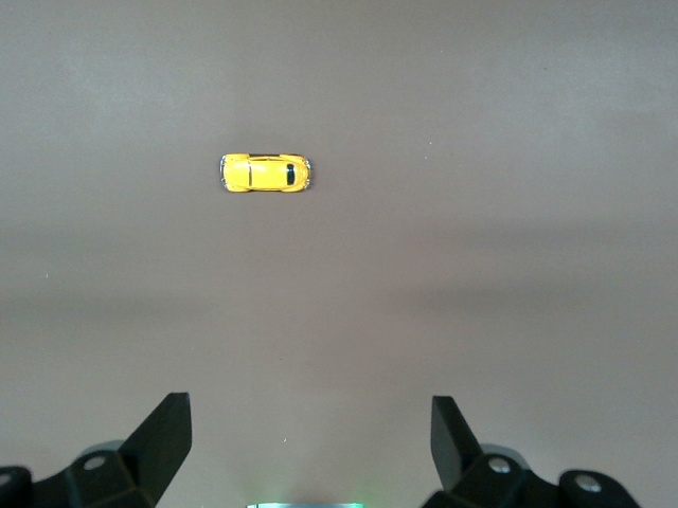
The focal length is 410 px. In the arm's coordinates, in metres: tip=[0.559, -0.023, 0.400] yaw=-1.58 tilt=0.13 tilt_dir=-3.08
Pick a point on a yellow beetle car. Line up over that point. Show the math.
Yellow beetle car: pixel (246, 171)
Going straight down, the gripper lands at: (327, 229)
Error right in the picture ~ -0.098 m
Error up in the picture ~ 0.078 m
Picture right, in the arm's axes = (cos(yaw), sin(yaw)) = (cos(-1.58), sin(-1.58)) = (-0.009, -1.000)
Picture up, in the arm's axes = (-sin(yaw), cos(yaw)) = (1.000, -0.009)
Move = error right * picture right + error up * picture up = -0.098 * (-0.009, -1.000) + 0.078 * (1.000, -0.009) = (0.079, 0.097) m
Target = tip + move = (0.559, -0.023) + (0.079, 0.097) = (0.638, 0.074) m
Length of the move = sqrt(0.079**2 + 0.097**2) = 0.125 m
Lined up already (within 0.02 m)? 0.125 >= 0.02, so no
